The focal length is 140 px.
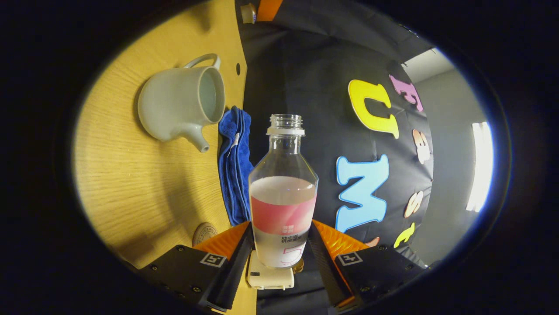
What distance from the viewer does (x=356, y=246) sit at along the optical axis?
0.076 m

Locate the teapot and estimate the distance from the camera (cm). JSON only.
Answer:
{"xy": [183, 103], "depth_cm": 9.0}

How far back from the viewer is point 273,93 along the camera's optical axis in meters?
0.523

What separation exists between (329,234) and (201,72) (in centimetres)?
19.8

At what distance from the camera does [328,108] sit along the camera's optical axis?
521mm

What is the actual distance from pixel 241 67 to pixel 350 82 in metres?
0.528

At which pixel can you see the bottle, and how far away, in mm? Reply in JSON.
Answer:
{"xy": [283, 205], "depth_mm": 95}

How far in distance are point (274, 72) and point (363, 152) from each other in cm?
57.3

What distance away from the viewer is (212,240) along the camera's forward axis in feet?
0.296

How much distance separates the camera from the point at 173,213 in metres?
0.140

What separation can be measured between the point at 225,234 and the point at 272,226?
47 millimetres

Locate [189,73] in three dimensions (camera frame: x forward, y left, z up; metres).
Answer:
(0.082, 0.082, 0.089)

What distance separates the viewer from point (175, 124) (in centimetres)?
10.0

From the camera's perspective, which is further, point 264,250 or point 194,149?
point 194,149

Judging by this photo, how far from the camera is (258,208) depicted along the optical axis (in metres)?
0.102

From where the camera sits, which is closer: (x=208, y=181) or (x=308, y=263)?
(x=208, y=181)

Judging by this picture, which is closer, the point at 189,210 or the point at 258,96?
the point at 189,210

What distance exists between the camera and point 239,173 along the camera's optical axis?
313mm

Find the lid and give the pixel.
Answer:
[249, 12]

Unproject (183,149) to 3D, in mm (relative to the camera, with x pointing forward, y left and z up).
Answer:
(190, 160, 21)

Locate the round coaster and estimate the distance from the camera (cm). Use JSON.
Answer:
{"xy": [204, 233], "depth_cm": 18.7}
